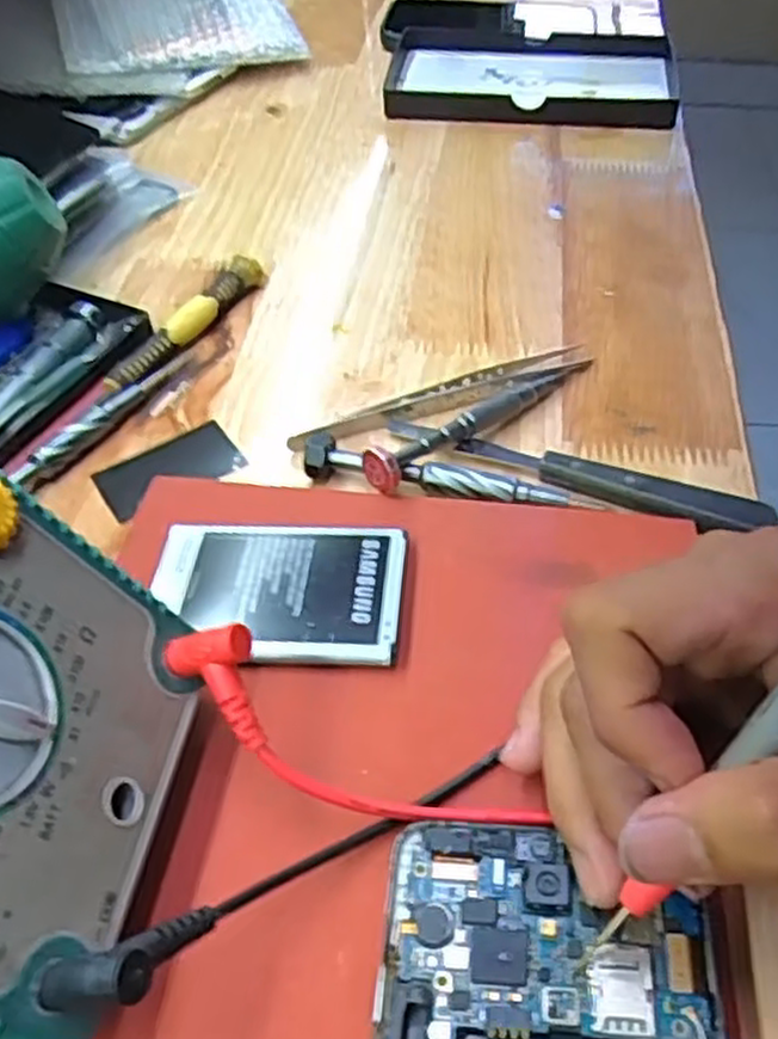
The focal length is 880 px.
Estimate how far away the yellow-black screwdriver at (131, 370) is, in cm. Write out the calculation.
Edge pixels: (24, 489), (257, 261)
Physical span across the view ≈ 13.5 cm
Span in the image = √((257 - 24)² + (489 - 261)²) = 326 px
Distance from the camera = focal length · physical span / span in the image = 880 · 13.5 / 326 = 36.4 cm
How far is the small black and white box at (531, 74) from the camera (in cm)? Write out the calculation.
Edge pixels: (386, 73), (675, 85)
Physical span across the view ≈ 18.1 cm
Span in the image = √((675 - 386)² + (85 - 73)²) = 289 px
Distance from the camera = focal length · physical span / span in the image = 880 · 18.1 / 289 = 55.1 cm
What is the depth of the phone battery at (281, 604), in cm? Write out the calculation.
Edge pixels: (152, 591), (402, 599)
Physical span across the view ≈ 8.0 cm
Span in the image = √((402 - 152)² + (599 - 591)²) = 250 px
Distance from the camera = focal length · physical span / span in the image = 880 · 8.0 / 250 = 28.2 cm
